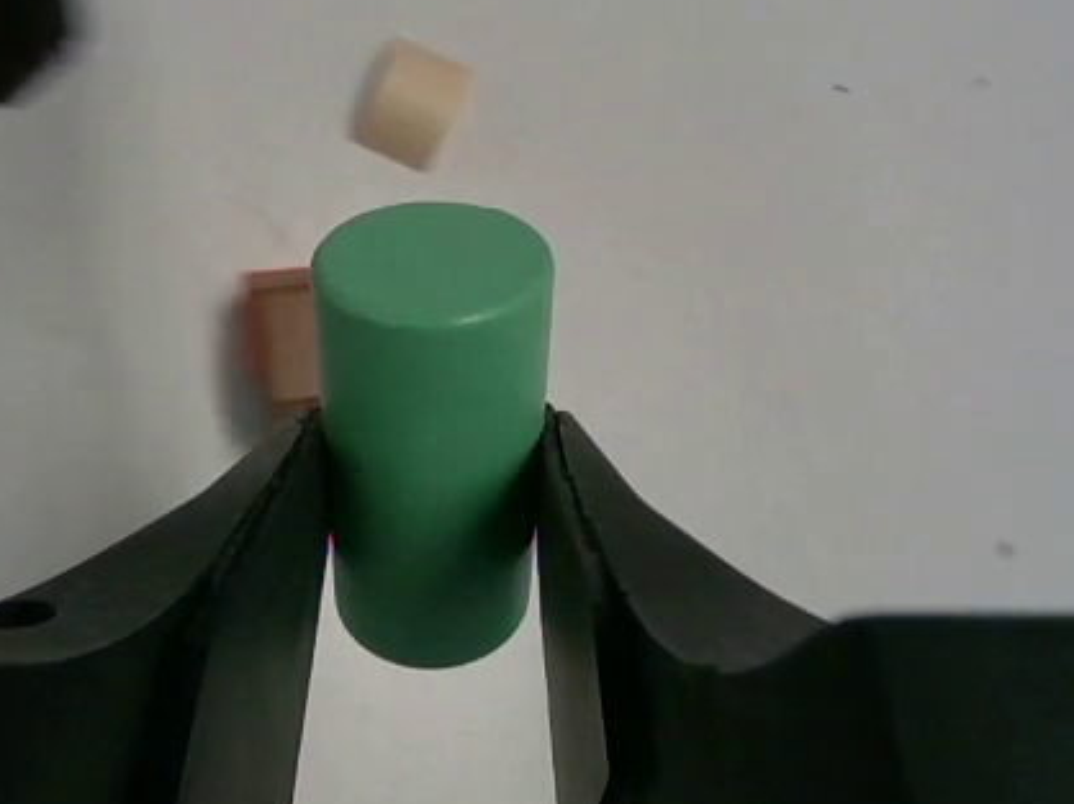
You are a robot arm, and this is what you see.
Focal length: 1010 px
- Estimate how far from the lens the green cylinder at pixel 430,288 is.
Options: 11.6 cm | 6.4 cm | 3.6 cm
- 11.6 cm
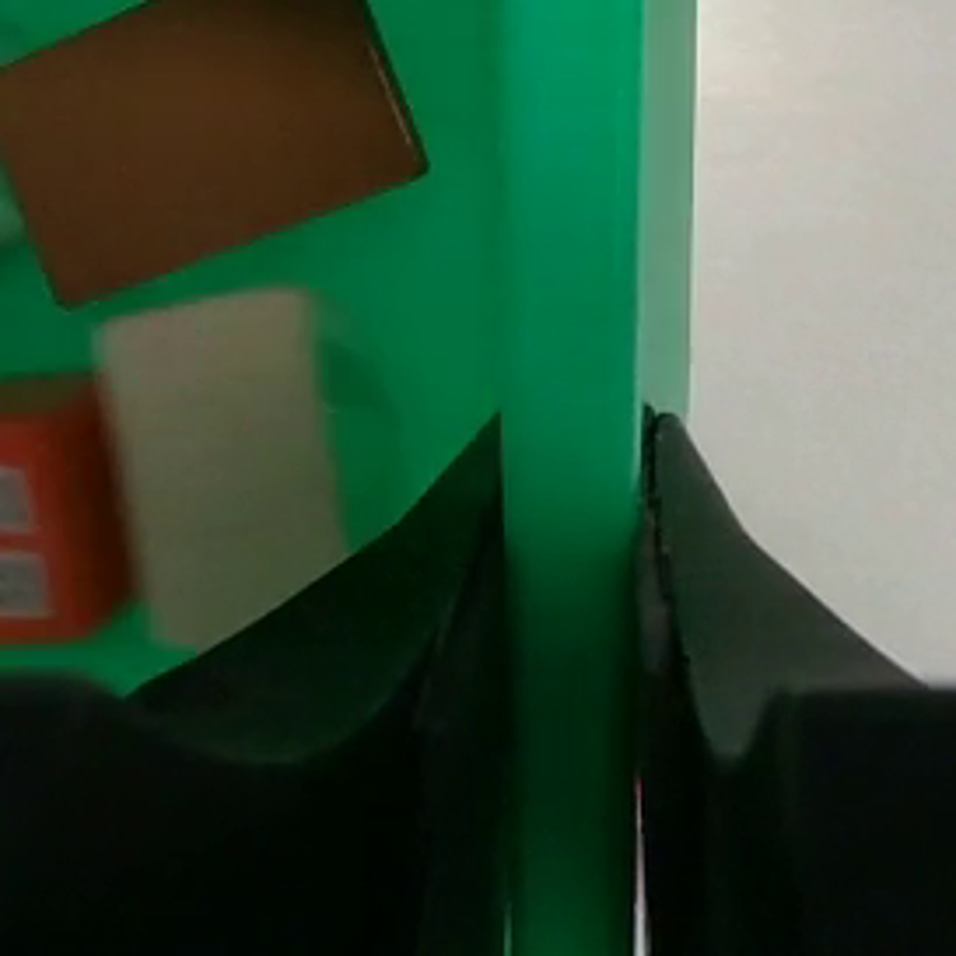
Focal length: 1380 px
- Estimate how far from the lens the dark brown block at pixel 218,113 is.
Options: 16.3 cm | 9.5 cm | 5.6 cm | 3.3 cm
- 16.3 cm
